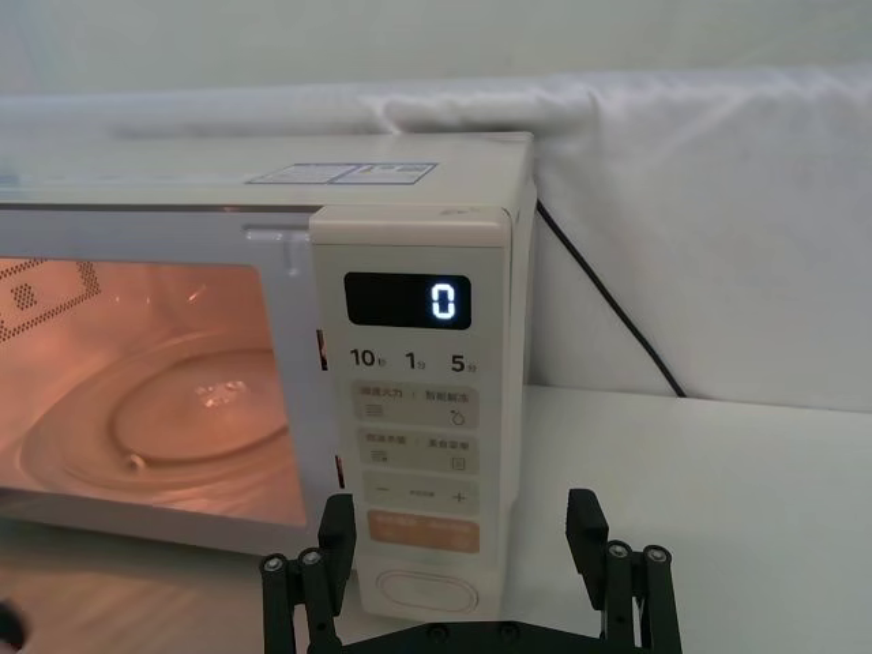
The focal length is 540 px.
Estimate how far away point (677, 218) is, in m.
0.457
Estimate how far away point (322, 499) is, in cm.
28.5
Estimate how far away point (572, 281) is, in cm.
50.5
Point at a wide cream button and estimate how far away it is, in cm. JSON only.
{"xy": [425, 590], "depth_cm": 29.9}
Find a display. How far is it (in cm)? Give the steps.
Pixel: (406, 299)
Endpoints: (347, 298), (471, 303)
Size in pixels = sqrt((471 - 347)^2 + (303 - 298)^2) = 124 px
Actual size ≈ 5.2 cm
Distance from the camera = focal length * actual size / size in pixels = 540 * 5.2 / 124 = 22.6 cm
